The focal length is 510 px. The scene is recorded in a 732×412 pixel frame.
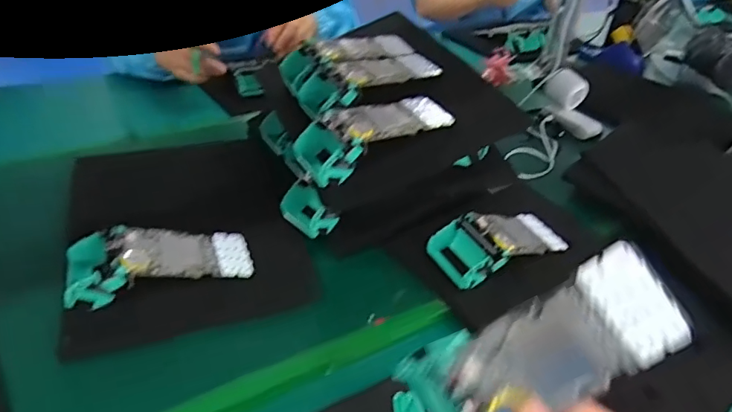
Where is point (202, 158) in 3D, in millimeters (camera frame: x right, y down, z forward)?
(-254, -74, 793)

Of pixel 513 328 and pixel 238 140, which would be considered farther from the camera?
pixel 238 140

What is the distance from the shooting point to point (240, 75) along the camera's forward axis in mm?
909

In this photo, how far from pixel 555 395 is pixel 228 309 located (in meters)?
0.364

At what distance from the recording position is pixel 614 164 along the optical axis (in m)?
0.691

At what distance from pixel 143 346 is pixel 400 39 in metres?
0.501

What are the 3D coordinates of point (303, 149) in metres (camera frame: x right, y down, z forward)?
(-0.070, -0.063, 0.566)

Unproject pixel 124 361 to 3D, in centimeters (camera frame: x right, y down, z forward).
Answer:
(-23.2, 15.0, 48.9)

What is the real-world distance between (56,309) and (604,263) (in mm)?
461

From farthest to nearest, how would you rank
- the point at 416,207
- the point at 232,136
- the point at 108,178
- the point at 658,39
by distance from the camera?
the point at 658,39 → the point at 232,136 → the point at 108,178 → the point at 416,207

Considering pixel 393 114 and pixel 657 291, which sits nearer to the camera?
pixel 657 291

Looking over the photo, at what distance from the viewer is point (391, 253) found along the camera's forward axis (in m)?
0.595

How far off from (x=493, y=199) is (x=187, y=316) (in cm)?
42.9

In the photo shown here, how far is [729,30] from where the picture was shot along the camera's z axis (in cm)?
171.2

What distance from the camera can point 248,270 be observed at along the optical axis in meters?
0.547

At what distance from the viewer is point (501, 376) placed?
0.314 metres

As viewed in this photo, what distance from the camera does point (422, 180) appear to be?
1.952 feet

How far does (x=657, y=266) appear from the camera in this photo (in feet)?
2.087

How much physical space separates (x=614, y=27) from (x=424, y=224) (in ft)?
2.724

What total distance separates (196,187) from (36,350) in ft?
1.250

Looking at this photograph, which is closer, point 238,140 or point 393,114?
point 393,114

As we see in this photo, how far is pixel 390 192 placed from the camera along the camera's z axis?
59.8cm

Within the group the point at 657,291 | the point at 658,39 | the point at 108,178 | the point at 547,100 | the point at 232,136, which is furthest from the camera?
the point at 658,39
